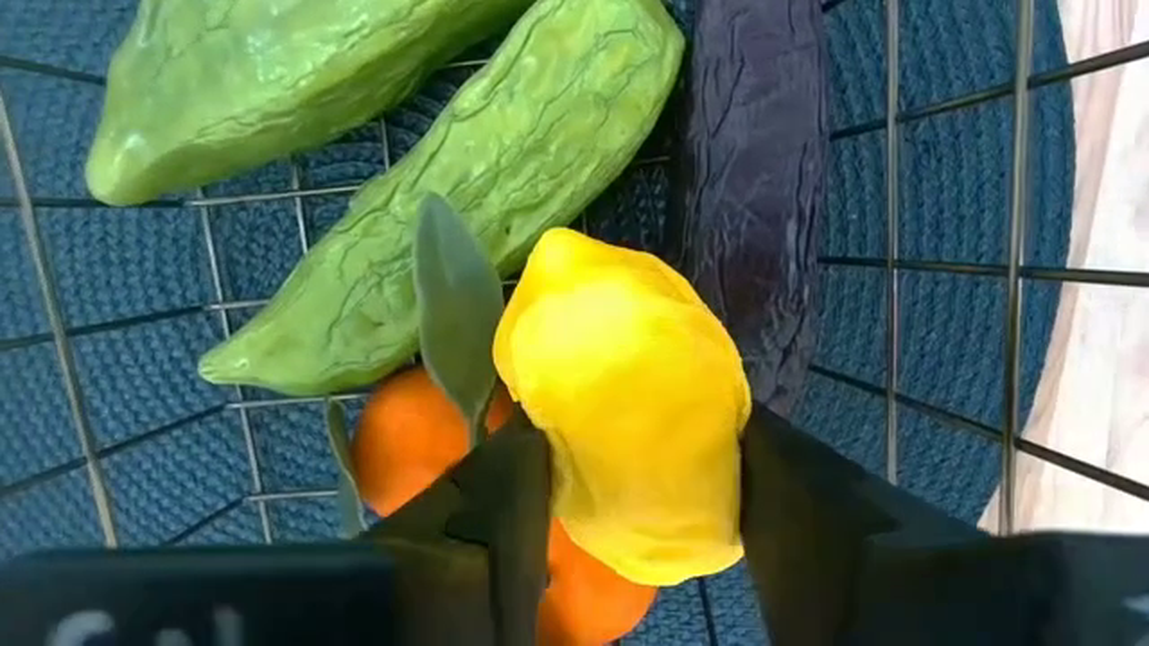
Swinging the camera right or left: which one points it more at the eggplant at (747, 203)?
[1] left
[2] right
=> [2] right
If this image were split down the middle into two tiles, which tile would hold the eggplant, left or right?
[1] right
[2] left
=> [1] right
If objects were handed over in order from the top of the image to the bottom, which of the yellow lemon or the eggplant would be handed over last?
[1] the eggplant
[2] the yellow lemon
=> [2] the yellow lemon
